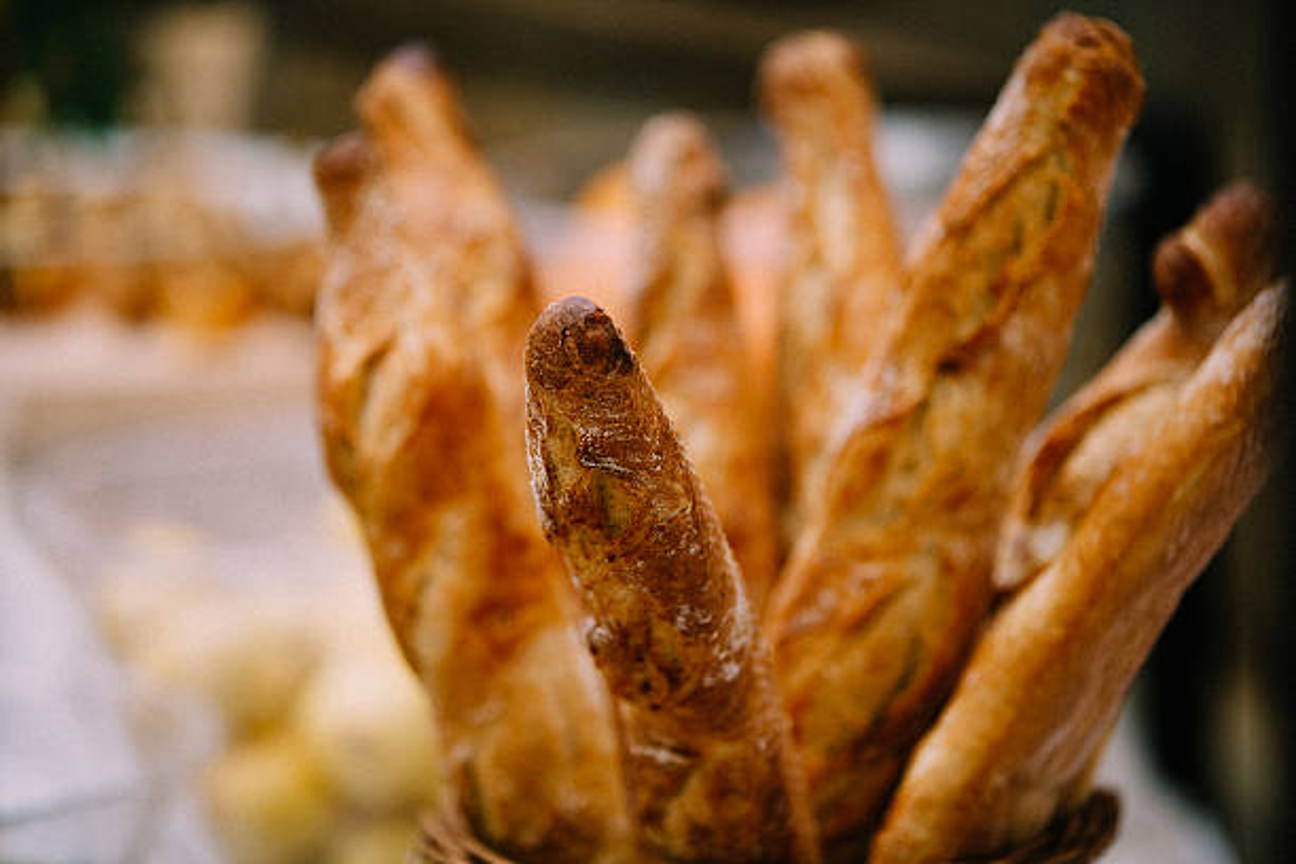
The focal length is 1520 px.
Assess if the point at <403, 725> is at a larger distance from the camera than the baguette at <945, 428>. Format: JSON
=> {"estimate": true}
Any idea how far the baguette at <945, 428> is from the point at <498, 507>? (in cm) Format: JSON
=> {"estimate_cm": 17.0}
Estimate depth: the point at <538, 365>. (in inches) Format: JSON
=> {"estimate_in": 17.5}
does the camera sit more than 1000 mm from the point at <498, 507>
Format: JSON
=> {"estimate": false}
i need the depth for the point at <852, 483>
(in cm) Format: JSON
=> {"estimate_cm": 57.5}
